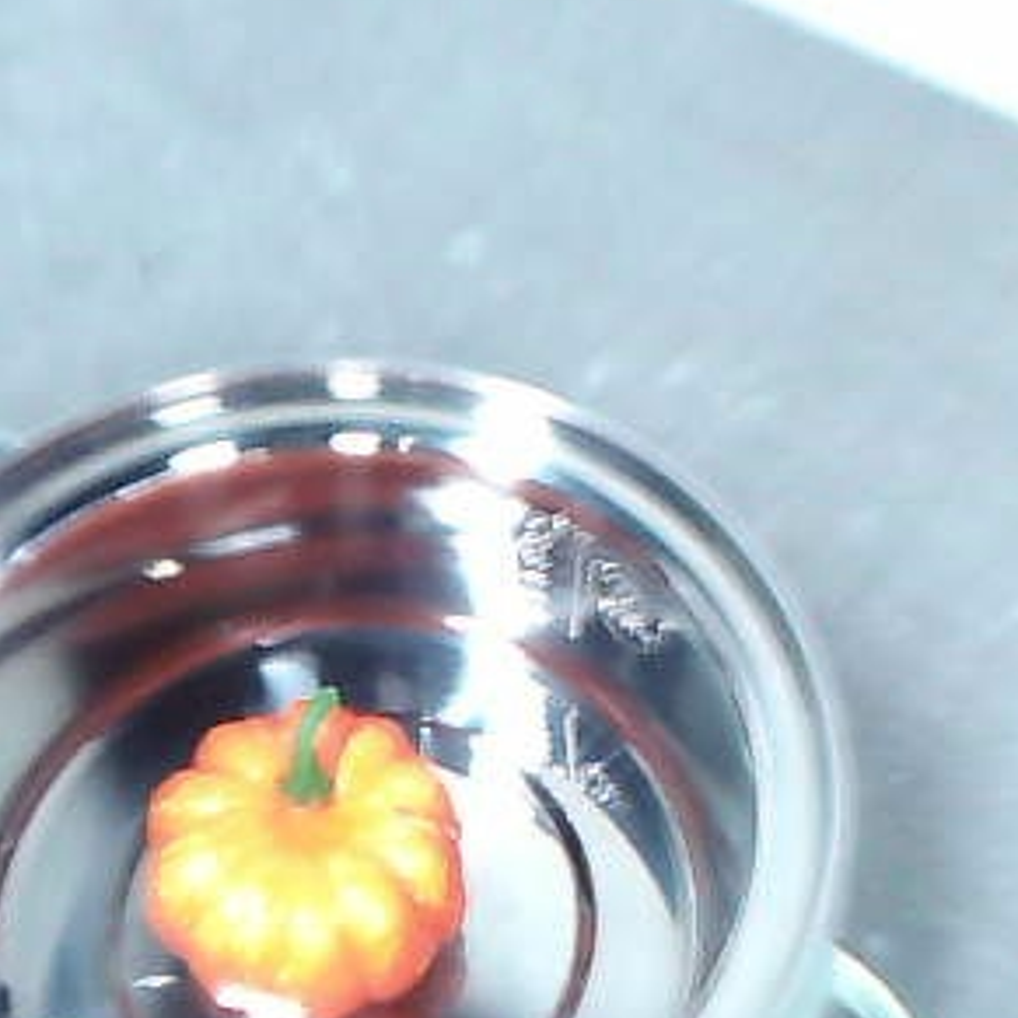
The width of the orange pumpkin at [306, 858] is 7.9 cm.
